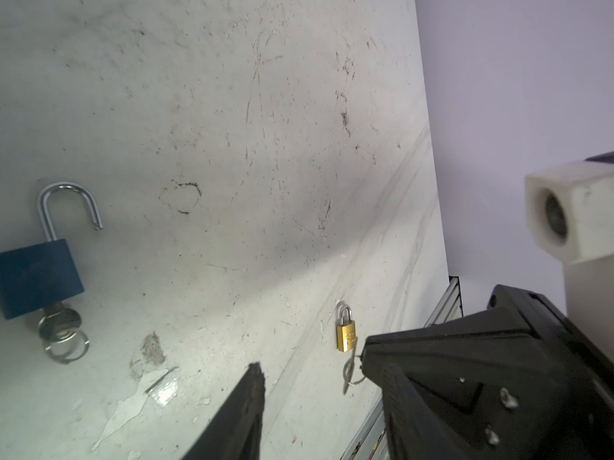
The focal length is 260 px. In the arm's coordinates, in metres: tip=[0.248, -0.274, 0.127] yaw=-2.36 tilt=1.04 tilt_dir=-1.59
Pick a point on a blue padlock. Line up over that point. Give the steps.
Blue padlock: pixel (32, 279)
Where the gripper would land: (186, 340)
Error right in the image ~ -0.069 m
Error up in the image ~ 0.034 m
Image right, in the arm's axes = (cos(yaw), sin(yaw)) = (cos(-2.36), sin(-2.36)) = (-0.710, -0.704)
Image up, in the arm's axes = (-sin(yaw), cos(yaw)) = (0.704, -0.710)
Move = error right * image right + error up * image up = -0.069 * (-0.710, -0.704) + 0.034 * (0.704, -0.710) = (0.073, 0.024) m
Target = tip + move = (0.248, -0.274) + (0.073, 0.024) = (0.321, -0.250) m
Distance to move = sqrt(0.073**2 + 0.024**2) = 0.077 m
Lined up before moving (within 0.02 m)? 0.077 >= 0.02, so no
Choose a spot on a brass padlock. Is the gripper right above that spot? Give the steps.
Brass padlock: pixel (345, 334)
Where the gripper would land: (186, 340)
Error right in the image ~ 0.156 m
Error up in the image ~ -0.018 m, ignoring height (the point only appears above the landing spot because of the viewpoint)
Image right, in the arm's axes = (cos(yaw), sin(yaw)) = (cos(-2.36), sin(-2.36)) = (-0.710, -0.704)
Image up, in the arm's axes = (-sin(yaw), cos(yaw)) = (0.704, -0.710)
Move = error right * image right + error up * image up = 0.156 * (-0.710, -0.704) + (-0.018) * (0.704, -0.710) = (-0.123, -0.097) m
Target = tip + move = (0.248, -0.274) + (-0.123, -0.097) = (0.125, -0.371) m
Distance to move = sqrt((-0.123)**2 + (-0.097)**2) = 0.157 m
Lined up (within 0.02 m)? 0.157 >= 0.02, so no
